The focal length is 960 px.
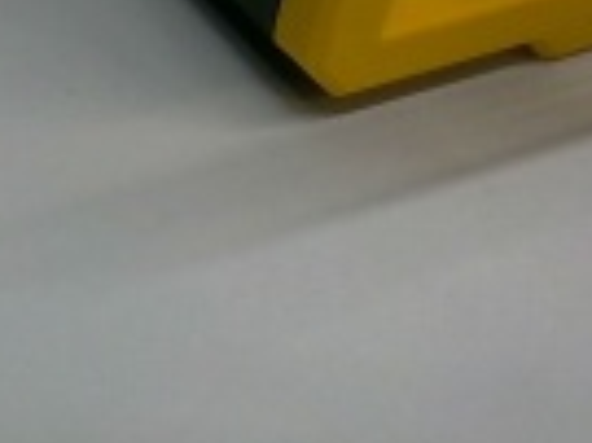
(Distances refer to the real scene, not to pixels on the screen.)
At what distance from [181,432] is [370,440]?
3.6 cm

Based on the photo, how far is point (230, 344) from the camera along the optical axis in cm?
19.5

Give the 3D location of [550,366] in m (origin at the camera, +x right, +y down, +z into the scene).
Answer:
(0.049, 0.030, 0.209)

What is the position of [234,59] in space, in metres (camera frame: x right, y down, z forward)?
(-0.017, -0.042, 0.258)

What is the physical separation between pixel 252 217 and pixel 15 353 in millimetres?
65

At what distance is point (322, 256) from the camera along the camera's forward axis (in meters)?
0.217

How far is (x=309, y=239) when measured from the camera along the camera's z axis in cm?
22.0

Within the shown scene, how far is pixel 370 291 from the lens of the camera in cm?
21.3

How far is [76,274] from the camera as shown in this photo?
7.80 inches

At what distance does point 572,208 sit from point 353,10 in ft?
0.231

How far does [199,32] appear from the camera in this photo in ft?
0.862

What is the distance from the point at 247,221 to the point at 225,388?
1.80 inches

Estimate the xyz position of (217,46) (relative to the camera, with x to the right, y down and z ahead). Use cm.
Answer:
(-2.2, -4.6, 26.0)

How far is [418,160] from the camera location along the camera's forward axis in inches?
9.63

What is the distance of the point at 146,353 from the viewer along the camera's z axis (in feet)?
0.618

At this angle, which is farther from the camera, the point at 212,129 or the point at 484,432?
the point at 212,129

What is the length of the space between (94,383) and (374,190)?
0.086 m

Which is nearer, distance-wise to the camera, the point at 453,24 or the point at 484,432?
the point at 484,432

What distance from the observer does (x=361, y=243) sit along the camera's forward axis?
22.2cm

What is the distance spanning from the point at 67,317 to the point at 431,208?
0.296ft
